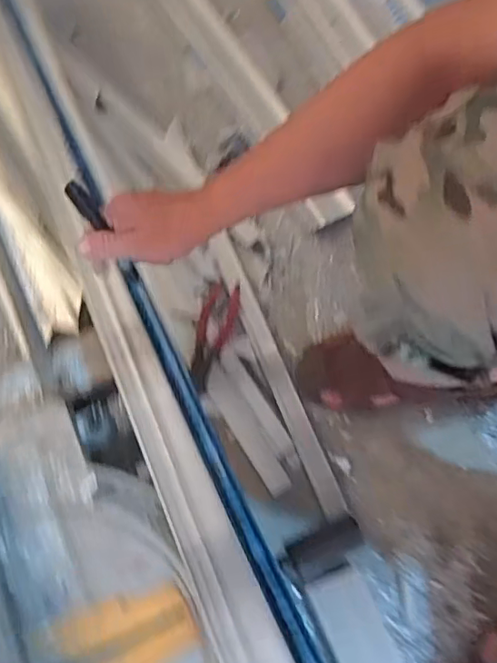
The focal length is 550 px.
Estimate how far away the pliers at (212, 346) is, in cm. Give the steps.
Edge pixels: (236, 284), (201, 395)
True size parallel to the image plane ≈ 15.2 cm
Size in the image = √((236 - 201)² + (395 - 284)²) = 116 px
Depth = focal length · true size / size in the image = 550 · 15.2 / 116 = 72.1 cm
